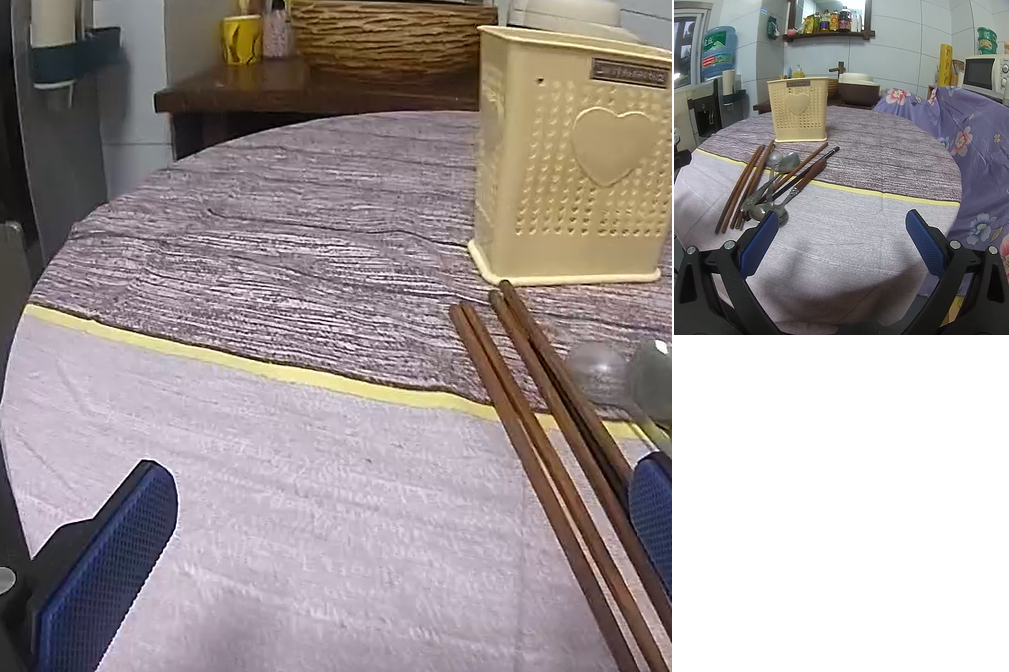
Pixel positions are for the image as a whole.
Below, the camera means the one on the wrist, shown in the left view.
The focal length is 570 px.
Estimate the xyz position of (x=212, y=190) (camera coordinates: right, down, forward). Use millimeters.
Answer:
(-110, -125, 475)

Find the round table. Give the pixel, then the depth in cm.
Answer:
(254, 511), 21.3 cm

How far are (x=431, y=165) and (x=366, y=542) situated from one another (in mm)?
415

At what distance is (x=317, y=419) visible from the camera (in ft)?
0.83

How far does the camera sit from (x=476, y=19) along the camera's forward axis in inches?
31.96

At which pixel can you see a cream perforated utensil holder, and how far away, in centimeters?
(585, 170), 29.6 centimeters

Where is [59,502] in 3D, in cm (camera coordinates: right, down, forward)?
(-11.9, 7.1, 21.3)

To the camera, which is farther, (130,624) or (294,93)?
(294,93)

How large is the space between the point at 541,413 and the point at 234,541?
150 millimetres

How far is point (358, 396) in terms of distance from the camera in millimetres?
266

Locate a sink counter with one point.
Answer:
(305, 78)

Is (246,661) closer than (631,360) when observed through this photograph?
Yes

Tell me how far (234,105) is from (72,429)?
2.508 feet

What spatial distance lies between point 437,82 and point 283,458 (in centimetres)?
81.4

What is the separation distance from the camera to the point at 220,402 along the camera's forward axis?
10.39 inches

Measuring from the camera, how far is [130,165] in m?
1.05

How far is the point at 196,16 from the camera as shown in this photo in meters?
0.97

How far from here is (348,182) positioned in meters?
0.49

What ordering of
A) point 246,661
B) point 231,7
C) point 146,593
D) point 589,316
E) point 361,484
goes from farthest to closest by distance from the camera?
point 231,7
point 589,316
point 361,484
point 146,593
point 246,661

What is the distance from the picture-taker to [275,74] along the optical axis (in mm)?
968
